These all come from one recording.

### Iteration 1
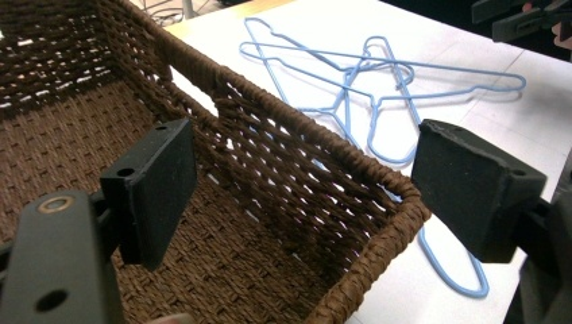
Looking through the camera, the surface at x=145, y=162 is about 75 millimetres away.
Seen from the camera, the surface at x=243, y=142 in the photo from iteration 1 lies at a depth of 205 millimetres.

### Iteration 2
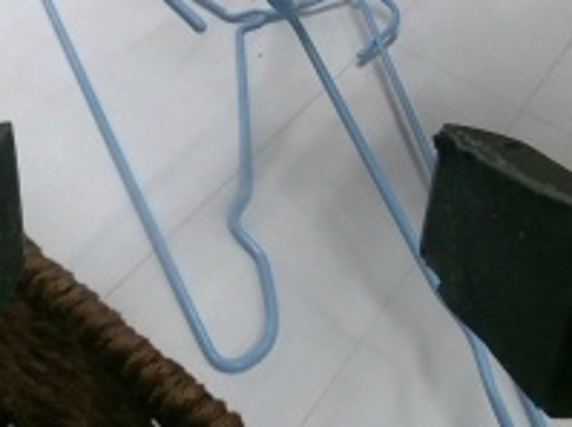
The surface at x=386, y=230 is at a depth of 301 millimetres.
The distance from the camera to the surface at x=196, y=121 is 321 millimetres.

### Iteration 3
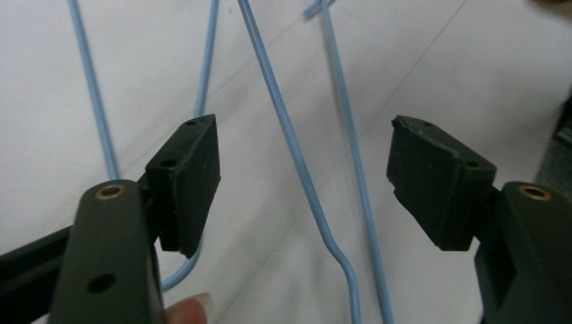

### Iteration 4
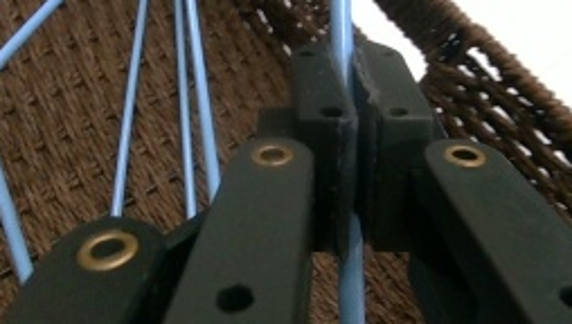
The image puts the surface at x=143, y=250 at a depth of 65 millimetres.
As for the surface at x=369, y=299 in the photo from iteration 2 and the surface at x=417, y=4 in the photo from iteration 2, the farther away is the surface at x=417, y=4 in the photo from iteration 2.
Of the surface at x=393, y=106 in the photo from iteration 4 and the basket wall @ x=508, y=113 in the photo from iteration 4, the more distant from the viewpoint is the basket wall @ x=508, y=113 in the photo from iteration 4.
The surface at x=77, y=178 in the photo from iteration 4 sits 237 millimetres from the camera.
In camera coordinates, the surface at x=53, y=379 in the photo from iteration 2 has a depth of 145 millimetres.
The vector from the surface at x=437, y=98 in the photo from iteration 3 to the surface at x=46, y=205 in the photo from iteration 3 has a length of 251 millimetres.
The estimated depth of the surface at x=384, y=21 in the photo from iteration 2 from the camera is 404 millimetres.
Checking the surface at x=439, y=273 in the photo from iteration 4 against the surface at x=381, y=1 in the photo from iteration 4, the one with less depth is the surface at x=439, y=273 in the photo from iteration 4.
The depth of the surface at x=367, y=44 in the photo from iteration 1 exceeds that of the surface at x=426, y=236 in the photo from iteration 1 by 235 millimetres.
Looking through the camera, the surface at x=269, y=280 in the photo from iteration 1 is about 207 millimetres away.
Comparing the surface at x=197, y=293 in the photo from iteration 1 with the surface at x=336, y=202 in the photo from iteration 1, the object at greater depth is the surface at x=197, y=293 in the photo from iteration 1.
